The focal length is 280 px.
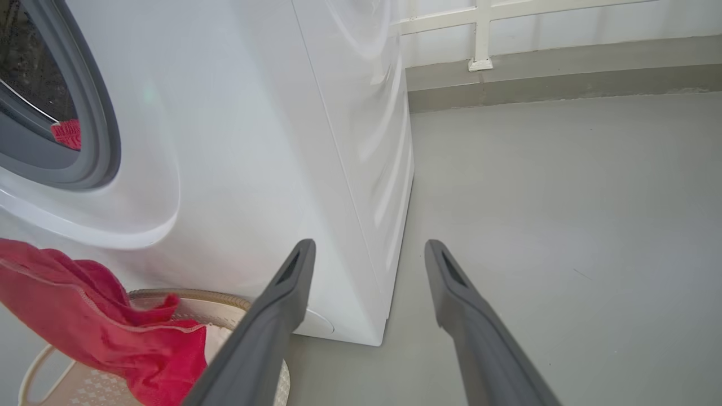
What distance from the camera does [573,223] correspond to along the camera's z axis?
451 millimetres

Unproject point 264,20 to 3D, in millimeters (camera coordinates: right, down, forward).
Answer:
(-45, -85, 130)

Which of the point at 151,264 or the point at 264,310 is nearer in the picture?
the point at 264,310

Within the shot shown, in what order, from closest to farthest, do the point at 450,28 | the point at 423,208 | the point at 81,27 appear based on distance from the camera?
the point at 81,27, the point at 423,208, the point at 450,28

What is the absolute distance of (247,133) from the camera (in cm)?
15.8

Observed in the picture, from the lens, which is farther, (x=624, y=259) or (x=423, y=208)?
(x=423, y=208)

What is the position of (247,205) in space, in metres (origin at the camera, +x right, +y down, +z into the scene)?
(-0.083, 0.004, 0.204)

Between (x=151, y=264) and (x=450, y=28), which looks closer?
(x=151, y=264)

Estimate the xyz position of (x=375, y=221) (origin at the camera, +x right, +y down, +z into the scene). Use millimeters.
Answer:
(17, 25, 315)

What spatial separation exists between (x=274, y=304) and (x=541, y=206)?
54.4 cm

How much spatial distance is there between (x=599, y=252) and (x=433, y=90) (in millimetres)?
586

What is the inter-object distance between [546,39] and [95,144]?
112.9 centimetres

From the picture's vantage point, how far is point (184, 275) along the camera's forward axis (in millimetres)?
323

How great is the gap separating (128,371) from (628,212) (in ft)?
2.377

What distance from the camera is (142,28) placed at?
0.131m

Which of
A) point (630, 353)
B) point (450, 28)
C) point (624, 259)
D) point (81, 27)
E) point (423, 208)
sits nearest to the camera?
point (81, 27)

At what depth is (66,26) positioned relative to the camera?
15.6cm

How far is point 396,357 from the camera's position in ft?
1.171

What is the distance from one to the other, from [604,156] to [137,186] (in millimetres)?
763

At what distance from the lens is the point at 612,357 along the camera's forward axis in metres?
0.304

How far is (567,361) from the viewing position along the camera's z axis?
0.311m

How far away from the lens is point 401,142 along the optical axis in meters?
0.467

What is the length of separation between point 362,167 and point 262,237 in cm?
11.1
